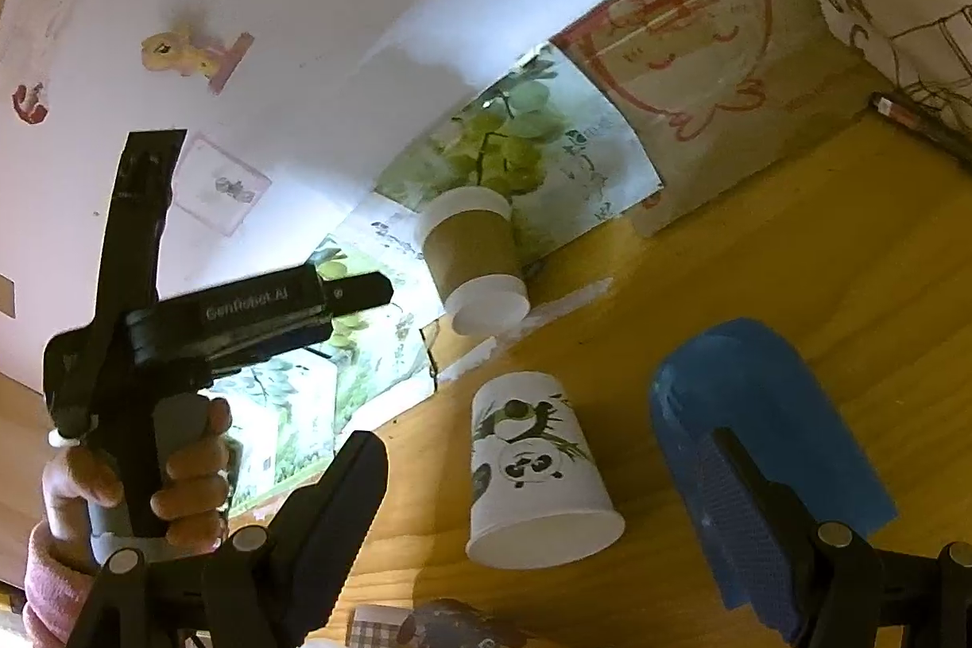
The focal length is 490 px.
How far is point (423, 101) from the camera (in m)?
0.280
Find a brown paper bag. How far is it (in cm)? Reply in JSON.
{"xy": [695, 60], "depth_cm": 28.3}
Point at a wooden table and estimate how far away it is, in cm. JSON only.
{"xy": [958, 347], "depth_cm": 15.6}
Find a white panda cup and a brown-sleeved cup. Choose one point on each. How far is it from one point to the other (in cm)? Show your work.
White panda cup: at (536, 478), depth ≈ 19.9 cm
Brown-sleeved cup: at (474, 258), depth ≈ 29.8 cm
Gap across the image ≈ 10.9 cm
Depth gap = 29.8 - 19.9 = 9.9 cm
Distance = sqrt(gap across the image^2 + depth gap^2) = sqrt(10.9^2 + 9.9^2) = 14.7 cm
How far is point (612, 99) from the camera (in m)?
0.301
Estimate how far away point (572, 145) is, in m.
0.326
